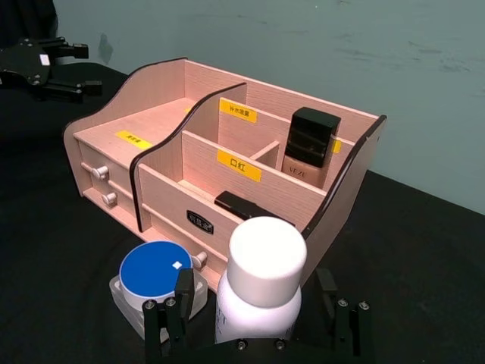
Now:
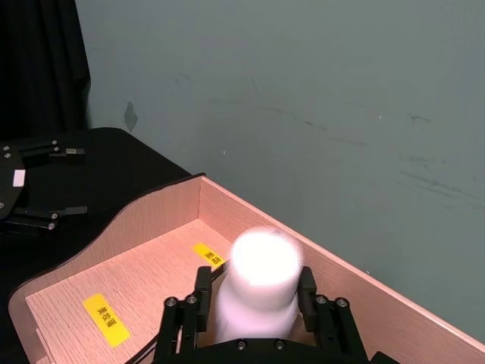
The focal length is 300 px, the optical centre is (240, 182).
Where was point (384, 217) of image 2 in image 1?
[325, 89]
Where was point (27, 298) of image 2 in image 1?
[75, 133]
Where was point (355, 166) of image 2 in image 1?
[301, 52]
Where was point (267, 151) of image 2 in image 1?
[233, 54]
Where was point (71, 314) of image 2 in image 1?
[109, 138]
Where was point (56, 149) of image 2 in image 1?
[65, 43]
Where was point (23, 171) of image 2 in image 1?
[46, 56]
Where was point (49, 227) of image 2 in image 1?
[77, 92]
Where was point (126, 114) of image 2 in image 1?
[101, 47]
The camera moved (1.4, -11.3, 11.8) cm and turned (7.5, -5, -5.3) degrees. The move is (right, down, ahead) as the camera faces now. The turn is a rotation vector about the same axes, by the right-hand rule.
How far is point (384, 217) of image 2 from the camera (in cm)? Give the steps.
Same point in image 1: (325, 89)
Lens distortion: small
With the camera's turn undone = (325, 89) rotated by (-7.5, 5, 5.3) degrees = (358, 138)
Parallax in y = 138 - 217 = -79 px
Pixels from centre = 138 - 182 = -44 px
Depth = (focal length * move down - pixels from centre * move ahead) / parallax = (300 * (-11.3) - (-44) * 11.8) / (-79) = (-3390 - (-519.2)) / (-79) = -2870.8 / (-79) = 36.3 cm
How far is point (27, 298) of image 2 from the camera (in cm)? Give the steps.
Same point in image 1: (75, 133)
Lens distortion: small
With the camera's turn undone = (75, 133) rotated by (-7.5, 5, 5.3) degrees = (113, 161)
Parallax in y = 161 - 298 = -137 px
Pixels from centre = 161 - 182 = -21 px
Depth = (focal length * move down - pixels from centre * move ahead) / parallax = (300 * (-11.3) - (-21) * 11.8) / (-137) = (-3390 - (-247.8)) / (-137) = -3142.2 / (-137) = 22.9 cm
